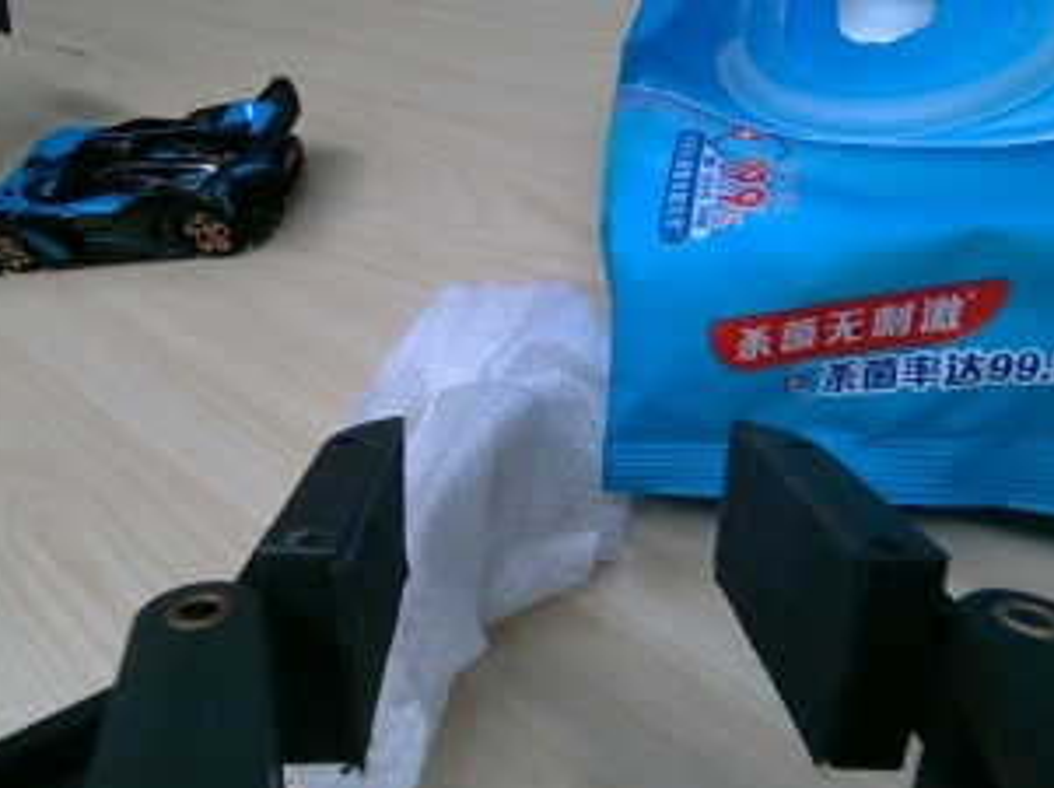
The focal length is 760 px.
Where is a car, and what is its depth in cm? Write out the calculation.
Location: (148, 187)
Edge pixels: (121, 125), (153, 258)
Apparent size = √((153 − 121)² + (258 − 125)²) = 137 px
Real size ≈ 5.4 cm
Depth = focal length × real size ÷ apparent size = 760 × 5.4 ÷ 137 = 30.0 cm
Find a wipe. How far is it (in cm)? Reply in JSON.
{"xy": [950, 306], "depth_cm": 13.8}
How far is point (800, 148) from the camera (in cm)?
16.0
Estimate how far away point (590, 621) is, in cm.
16.4
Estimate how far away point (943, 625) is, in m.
0.07
